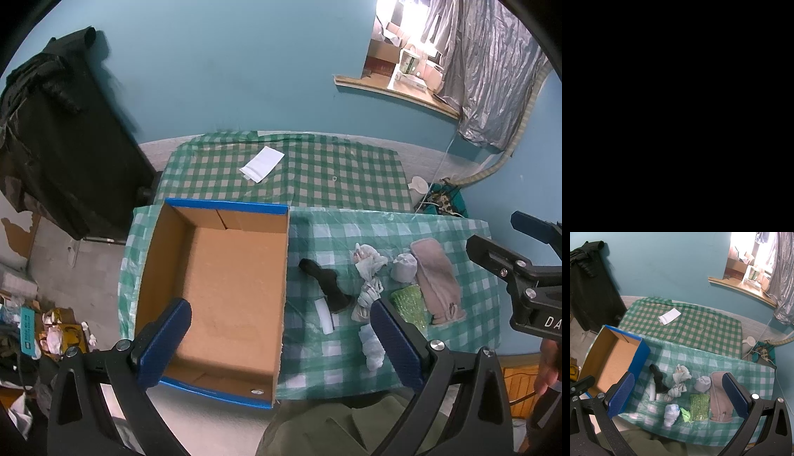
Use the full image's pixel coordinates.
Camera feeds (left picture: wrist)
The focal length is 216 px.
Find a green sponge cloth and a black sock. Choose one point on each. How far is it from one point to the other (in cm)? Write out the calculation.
Green sponge cloth: pixel (409, 305), depth: about 35.8 cm
Black sock: pixel (325, 281), depth: about 36.8 cm
Difference in the image plane: about 18.9 cm
Depth difference = 36.8 - 35.8 = 1.0 cm
Total distance = sqrt(difference in the image plane^2 + depth difference^2) = sqrt(18.9^2 + 1.0^2) = 18.9 cm
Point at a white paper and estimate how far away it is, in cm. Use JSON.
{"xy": [261, 163], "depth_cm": 91.5}
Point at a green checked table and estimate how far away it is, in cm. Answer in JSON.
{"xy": [386, 232], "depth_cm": 43.6}
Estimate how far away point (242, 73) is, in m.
0.631
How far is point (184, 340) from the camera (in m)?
0.348
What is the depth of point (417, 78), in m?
0.649
